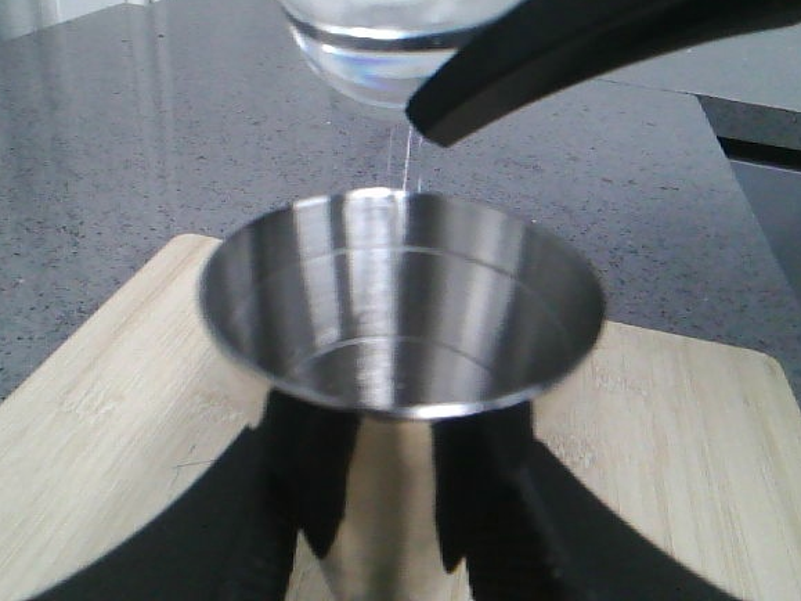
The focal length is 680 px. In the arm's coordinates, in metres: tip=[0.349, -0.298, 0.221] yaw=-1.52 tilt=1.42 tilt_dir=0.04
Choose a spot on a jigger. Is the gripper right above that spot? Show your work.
Jigger: pixel (401, 320)
Going straight down, the gripper lands at: (385, 435)
Offset right in the image ~ 0.000 m
Offset up in the image ~ 0.002 m
Image right, in the arm's axes = (cos(yaw), sin(yaw)) = (cos(-1.52), sin(-1.52)) = (0.051, -0.999)
Image up, in the arm's axes = (-sin(yaw), cos(yaw)) = (0.999, 0.051)
Move = offset right * image right + offset up * image up = 0.000 * (0.051, -0.999) + 0.002 * (0.999, 0.051) = (0.002, 0.000) m
New position = tip + move = (0.349, -0.298) + (0.002, 0.000) = (0.351, -0.298) m
Distance to move = sqrt(0.002**2 + 0.000**2) = 0.002 m
Lined up (within 0.02 m)? 0.002 < 0.02, so yes
